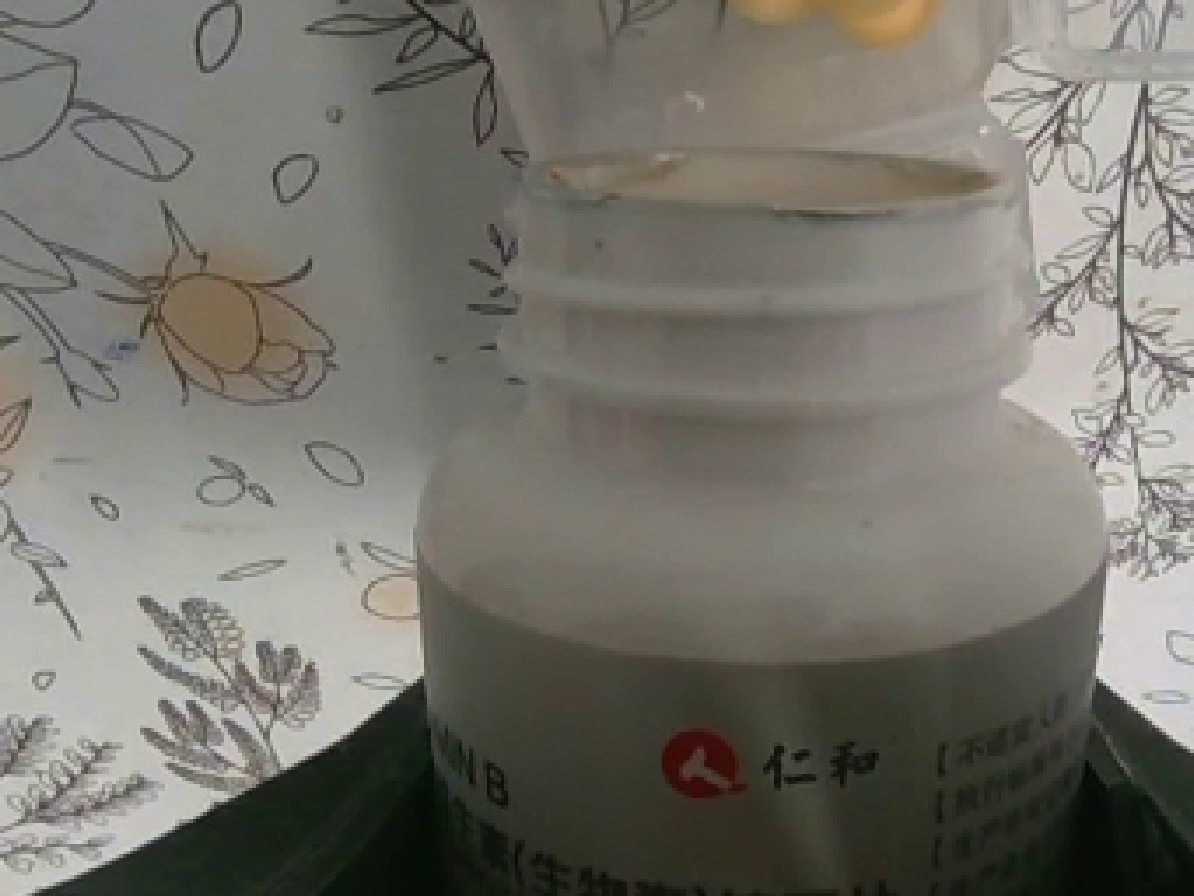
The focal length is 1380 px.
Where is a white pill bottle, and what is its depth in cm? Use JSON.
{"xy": [761, 582], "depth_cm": 8.0}
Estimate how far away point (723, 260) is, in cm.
7.9
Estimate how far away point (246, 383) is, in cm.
14.9
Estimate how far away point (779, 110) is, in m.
0.125
